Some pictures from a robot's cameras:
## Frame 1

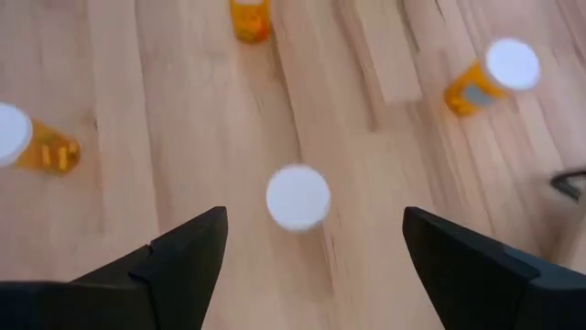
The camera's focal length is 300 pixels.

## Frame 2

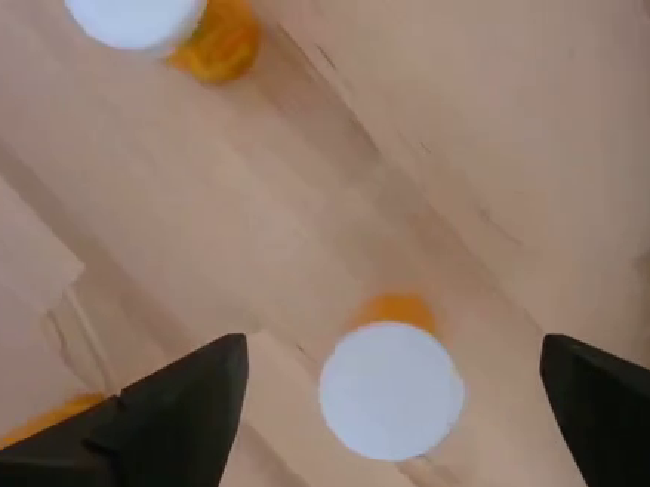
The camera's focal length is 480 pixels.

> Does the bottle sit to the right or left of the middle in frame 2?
left
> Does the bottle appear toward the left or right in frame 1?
right
